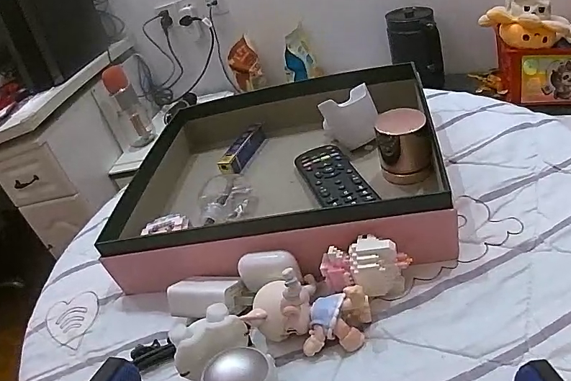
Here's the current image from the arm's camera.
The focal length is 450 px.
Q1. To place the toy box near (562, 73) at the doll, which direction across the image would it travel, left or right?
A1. Left

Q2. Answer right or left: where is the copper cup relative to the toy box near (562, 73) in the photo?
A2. Left

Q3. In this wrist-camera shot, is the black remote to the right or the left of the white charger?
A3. Right

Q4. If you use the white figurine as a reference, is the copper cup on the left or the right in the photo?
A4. Right

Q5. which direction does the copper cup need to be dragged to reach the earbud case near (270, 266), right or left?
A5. Left

